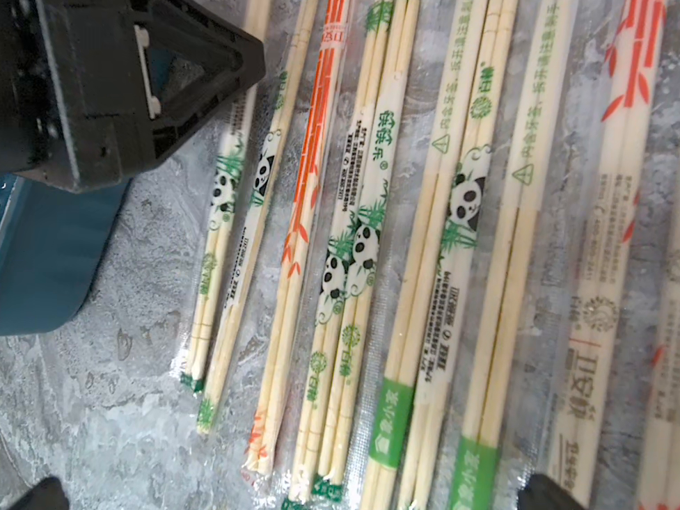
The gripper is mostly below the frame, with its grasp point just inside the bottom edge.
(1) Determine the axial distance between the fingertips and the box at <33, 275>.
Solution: About 0.141 m
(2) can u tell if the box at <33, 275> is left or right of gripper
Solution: Left
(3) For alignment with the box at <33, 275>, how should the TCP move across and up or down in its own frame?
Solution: Left by 0.136 m / down by 0.034 m
